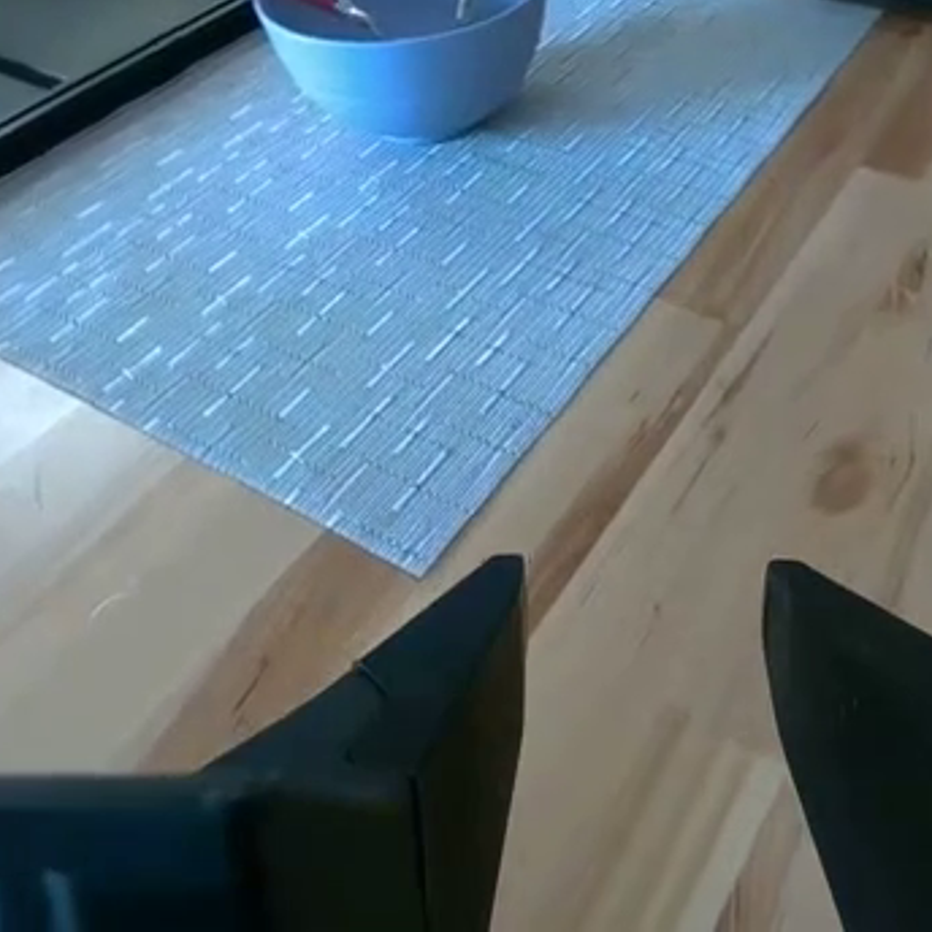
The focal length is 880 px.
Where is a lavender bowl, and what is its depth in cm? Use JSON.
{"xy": [413, 82], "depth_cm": 42.5}
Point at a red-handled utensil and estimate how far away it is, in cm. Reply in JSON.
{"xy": [340, 6], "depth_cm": 46.7}
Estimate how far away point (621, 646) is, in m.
0.282
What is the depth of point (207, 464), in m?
0.339
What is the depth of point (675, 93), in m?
0.509
